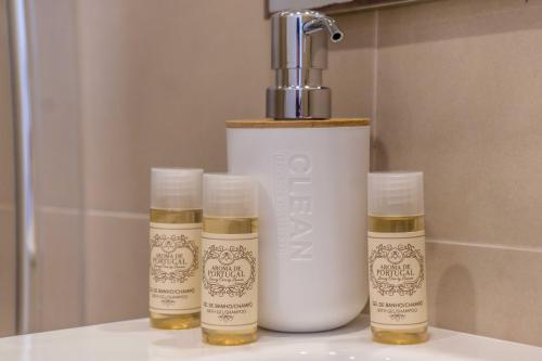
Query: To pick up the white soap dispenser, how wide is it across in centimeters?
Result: 6.8
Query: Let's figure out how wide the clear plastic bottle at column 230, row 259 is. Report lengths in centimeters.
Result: 2.7
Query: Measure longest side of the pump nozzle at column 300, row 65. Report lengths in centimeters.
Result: 5.8
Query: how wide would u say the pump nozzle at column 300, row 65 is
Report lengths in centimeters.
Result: 2.9
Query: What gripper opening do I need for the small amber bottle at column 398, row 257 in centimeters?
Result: 2.7
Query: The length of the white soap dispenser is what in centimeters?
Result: 16.5
